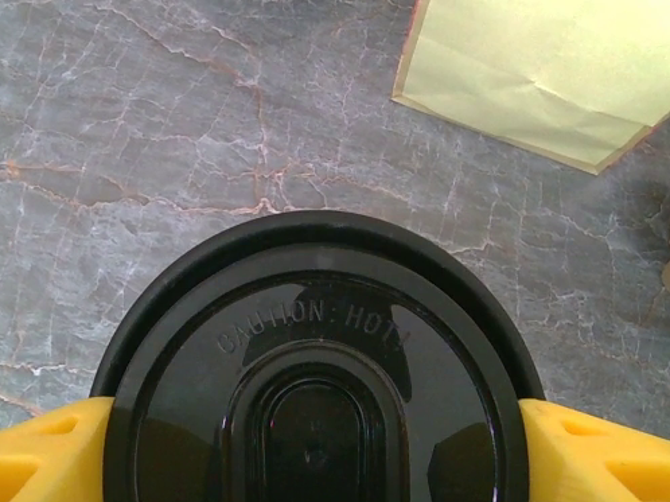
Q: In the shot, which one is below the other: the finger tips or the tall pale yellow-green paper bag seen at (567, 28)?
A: the finger tips
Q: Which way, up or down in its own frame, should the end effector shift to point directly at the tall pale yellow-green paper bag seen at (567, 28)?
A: up
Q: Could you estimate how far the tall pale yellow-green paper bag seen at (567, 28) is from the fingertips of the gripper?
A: 16.2 centimetres
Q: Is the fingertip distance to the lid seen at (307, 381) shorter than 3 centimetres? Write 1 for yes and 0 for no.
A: 1
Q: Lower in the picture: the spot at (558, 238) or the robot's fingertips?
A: the robot's fingertips
